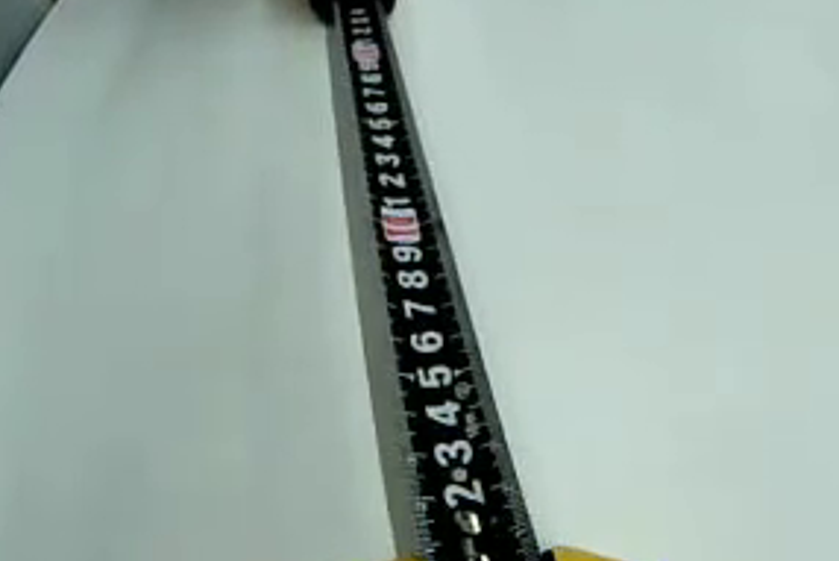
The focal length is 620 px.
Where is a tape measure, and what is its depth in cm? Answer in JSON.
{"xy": [470, 527], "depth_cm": 11.5}
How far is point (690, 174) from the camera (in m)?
0.22
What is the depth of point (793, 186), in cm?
21.5
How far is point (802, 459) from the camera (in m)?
0.15
